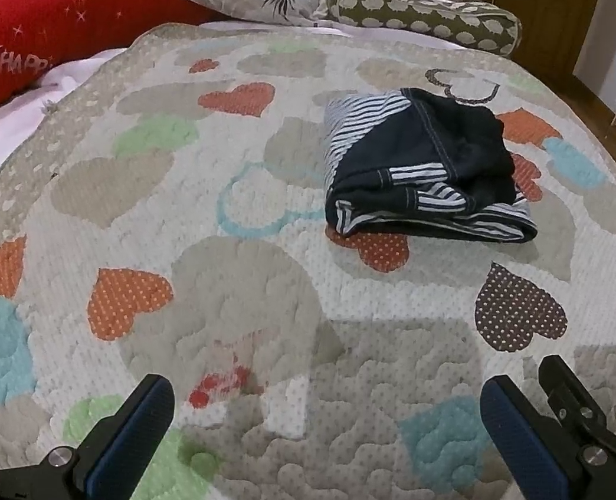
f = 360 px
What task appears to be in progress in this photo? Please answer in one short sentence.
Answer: The gripper appears to be folding or handling a piece of fabric.
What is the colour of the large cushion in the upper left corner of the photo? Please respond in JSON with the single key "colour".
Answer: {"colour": "red"}
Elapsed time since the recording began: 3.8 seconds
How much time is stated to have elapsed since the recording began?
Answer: 3.8 seconds
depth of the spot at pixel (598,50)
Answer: 186.3 centimetres.
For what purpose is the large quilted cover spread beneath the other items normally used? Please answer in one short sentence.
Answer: It is normally used to cover a bed and keep a person warm.
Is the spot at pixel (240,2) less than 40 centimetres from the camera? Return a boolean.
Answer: False
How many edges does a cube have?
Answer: Twelve edges
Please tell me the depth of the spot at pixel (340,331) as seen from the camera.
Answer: 20.5 centimetres.
